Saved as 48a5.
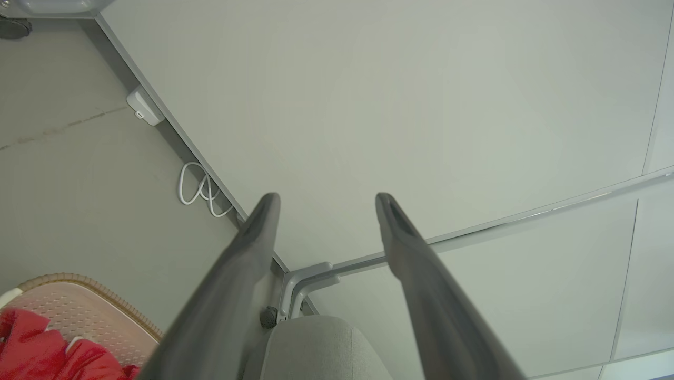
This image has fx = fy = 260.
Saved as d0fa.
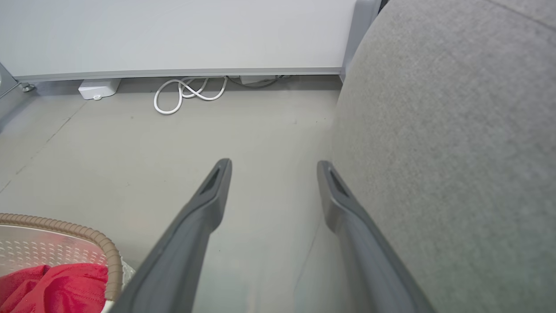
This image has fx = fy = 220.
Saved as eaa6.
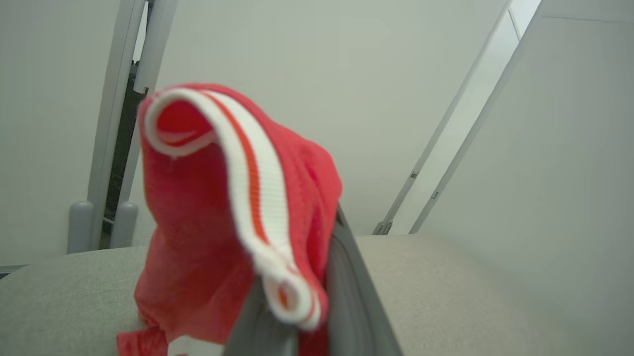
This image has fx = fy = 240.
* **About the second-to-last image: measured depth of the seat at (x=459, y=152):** 9.7 centimetres
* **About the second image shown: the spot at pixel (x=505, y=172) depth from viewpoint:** 7.8 centimetres
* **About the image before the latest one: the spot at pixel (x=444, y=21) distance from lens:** 12.7 centimetres
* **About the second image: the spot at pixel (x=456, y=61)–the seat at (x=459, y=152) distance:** 5.1 centimetres
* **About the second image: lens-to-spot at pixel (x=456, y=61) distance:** 11.0 centimetres
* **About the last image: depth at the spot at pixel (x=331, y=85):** 65.0 centimetres
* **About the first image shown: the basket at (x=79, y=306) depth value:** 33.3 centimetres
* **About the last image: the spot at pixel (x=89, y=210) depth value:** 48.1 centimetres
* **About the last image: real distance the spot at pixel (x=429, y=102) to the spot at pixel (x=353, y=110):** 37.5 centimetres
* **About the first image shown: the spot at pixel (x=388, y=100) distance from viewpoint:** 63.3 centimetres
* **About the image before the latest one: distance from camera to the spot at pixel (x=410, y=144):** 13.0 centimetres
